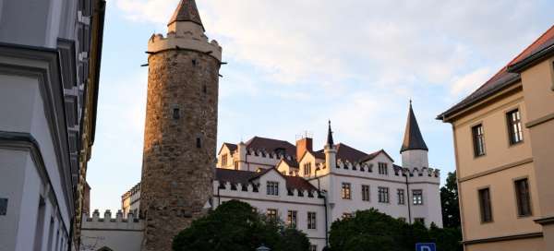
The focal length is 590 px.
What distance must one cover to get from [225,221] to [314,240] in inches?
614

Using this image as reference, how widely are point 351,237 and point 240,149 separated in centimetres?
2414

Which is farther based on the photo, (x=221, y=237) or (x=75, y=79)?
(x=221, y=237)

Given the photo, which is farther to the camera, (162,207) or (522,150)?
(162,207)

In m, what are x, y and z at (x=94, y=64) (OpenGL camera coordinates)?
(-6.59, 2.22, -21.27)

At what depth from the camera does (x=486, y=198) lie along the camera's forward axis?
2081cm

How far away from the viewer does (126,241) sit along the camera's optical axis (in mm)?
39156

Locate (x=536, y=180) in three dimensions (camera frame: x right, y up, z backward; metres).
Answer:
(7.35, -1.55, -16.64)

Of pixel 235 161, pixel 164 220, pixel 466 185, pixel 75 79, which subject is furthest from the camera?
pixel 235 161

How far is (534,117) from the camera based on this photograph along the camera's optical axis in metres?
17.2

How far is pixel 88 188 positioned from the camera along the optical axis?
185 feet

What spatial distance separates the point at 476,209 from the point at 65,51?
18108 millimetres

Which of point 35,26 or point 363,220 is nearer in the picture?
point 35,26

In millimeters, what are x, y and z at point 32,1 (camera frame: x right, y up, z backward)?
(-2209, 1123, -5324)

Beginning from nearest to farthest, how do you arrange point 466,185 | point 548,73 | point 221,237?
point 548,73, point 466,185, point 221,237

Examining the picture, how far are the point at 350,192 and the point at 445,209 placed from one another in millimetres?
15534

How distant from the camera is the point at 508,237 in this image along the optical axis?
62.4 ft

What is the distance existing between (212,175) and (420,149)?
22220 millimetres

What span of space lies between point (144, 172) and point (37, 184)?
3475 cm

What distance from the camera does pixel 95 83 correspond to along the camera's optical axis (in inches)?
950

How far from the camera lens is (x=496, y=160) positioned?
66.6ft

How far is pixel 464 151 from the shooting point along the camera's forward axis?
22.2 m

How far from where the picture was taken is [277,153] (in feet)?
202
